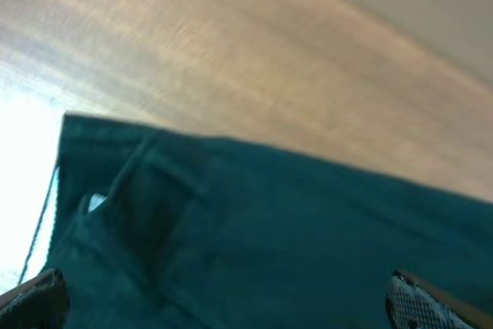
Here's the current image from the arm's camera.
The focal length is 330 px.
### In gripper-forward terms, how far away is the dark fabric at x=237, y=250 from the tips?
0.114 m

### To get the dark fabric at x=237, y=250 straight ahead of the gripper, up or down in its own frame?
down

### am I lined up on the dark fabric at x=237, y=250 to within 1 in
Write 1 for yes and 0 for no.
0

